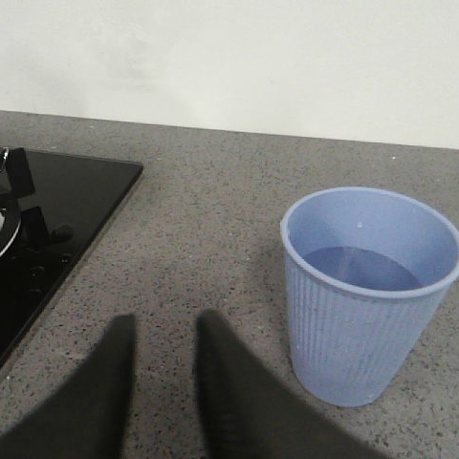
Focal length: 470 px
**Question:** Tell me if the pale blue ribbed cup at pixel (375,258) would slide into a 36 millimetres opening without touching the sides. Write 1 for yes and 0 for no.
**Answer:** 0

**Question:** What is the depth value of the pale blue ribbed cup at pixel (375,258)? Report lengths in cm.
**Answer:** 26.9 centimetres

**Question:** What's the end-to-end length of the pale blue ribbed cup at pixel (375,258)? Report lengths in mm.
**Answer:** 114 millimetres

